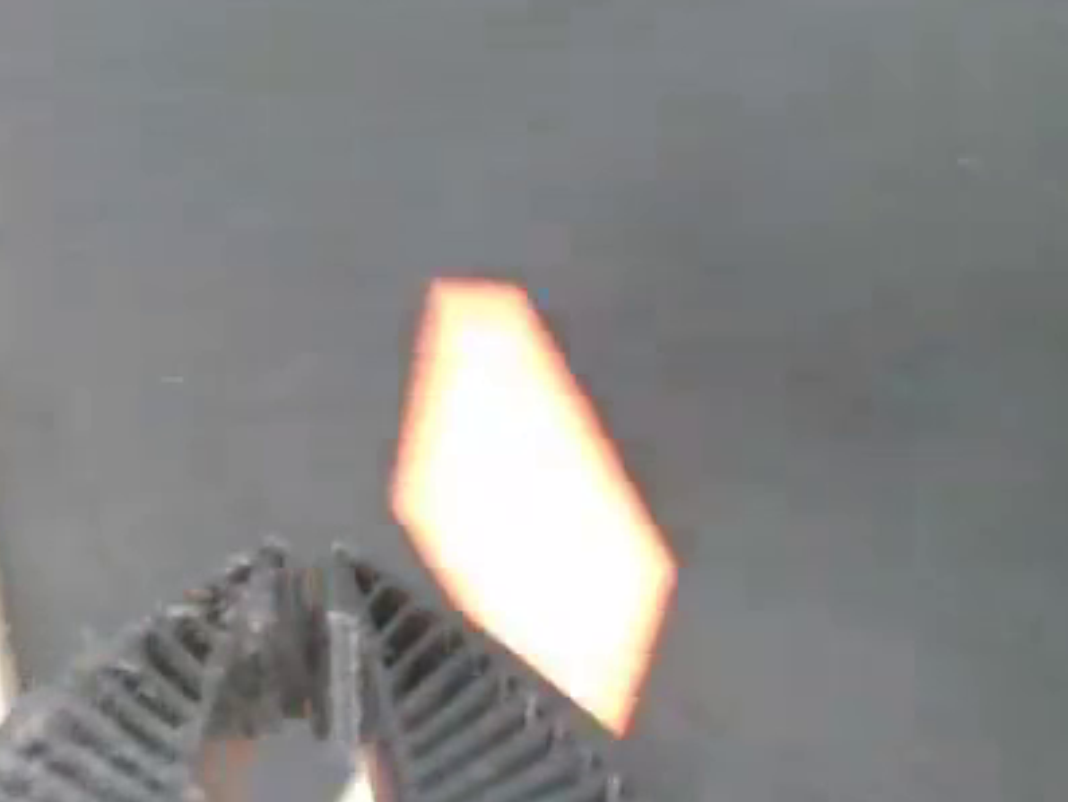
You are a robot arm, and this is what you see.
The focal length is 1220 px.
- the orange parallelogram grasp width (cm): 3.4
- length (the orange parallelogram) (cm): 6.9
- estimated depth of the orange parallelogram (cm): 19.1
